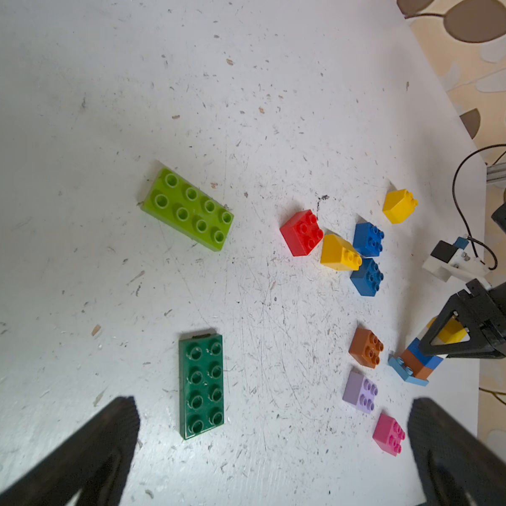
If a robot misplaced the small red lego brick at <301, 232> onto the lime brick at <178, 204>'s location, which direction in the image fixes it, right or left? Right
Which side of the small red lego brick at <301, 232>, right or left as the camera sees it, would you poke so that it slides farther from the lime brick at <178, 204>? Left
